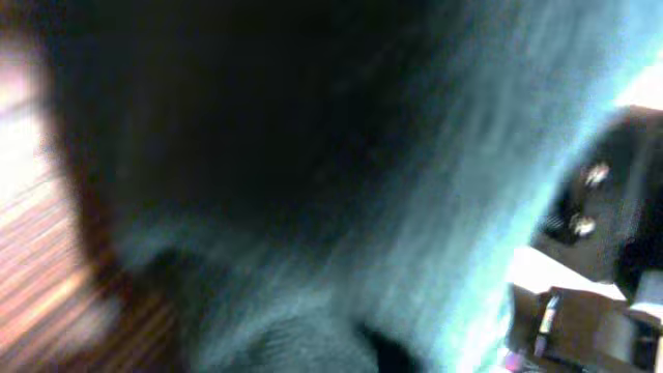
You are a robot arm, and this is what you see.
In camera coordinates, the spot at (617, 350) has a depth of 25.5 cm.
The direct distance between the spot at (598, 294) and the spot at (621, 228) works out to 21.3 cm.
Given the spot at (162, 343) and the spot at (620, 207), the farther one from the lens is the spot at (620, 207).
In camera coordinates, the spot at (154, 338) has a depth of 7.0 cm.
